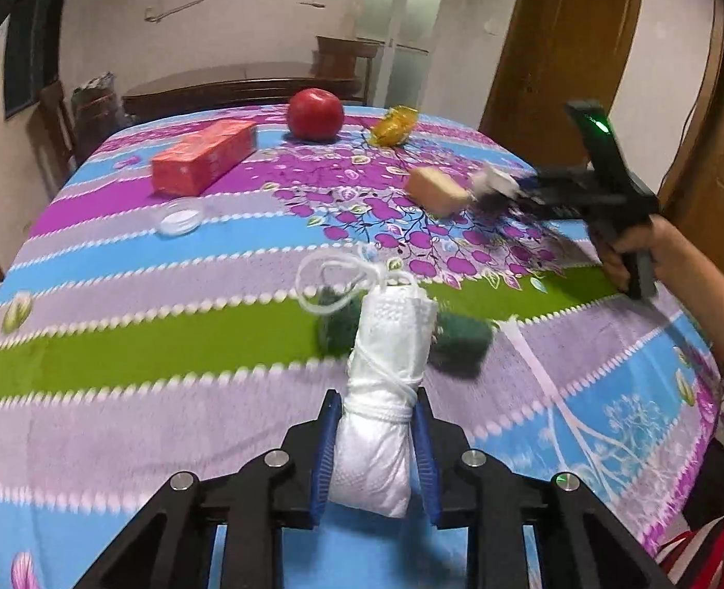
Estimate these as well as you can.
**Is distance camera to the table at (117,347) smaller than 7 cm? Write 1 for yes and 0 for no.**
0

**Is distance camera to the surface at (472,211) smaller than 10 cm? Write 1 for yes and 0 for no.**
0

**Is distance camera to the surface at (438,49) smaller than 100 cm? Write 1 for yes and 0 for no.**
0

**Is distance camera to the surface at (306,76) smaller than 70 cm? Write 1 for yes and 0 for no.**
0

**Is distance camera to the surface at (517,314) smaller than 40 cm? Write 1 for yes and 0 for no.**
1

